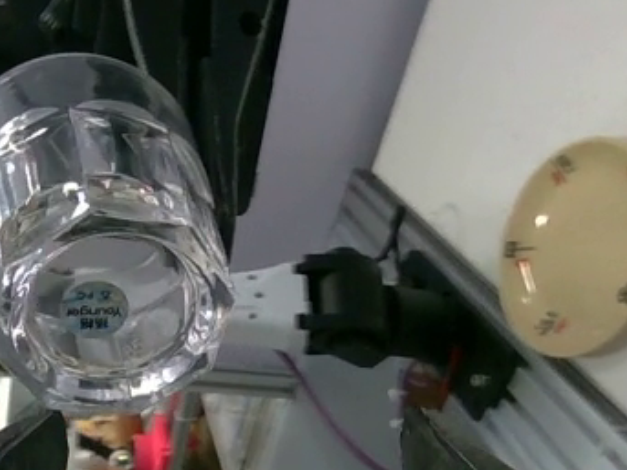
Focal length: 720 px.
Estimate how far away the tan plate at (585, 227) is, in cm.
49.1
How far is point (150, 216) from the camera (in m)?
0.13
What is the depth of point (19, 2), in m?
0.28
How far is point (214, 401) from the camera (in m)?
1.38
